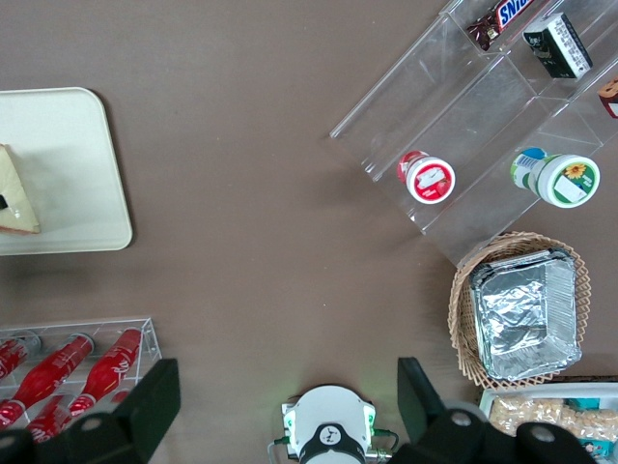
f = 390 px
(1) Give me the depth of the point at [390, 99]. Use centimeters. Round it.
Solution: Around 58 cm
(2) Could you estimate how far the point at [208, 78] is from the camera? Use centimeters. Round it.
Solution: Around 57 cm
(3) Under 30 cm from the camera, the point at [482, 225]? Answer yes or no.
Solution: No
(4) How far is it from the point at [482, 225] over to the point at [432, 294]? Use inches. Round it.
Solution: Around 7 in
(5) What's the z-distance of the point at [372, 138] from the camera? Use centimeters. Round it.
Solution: Around 60 cm
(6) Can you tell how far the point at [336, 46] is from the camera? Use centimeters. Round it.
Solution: Around 56 cm
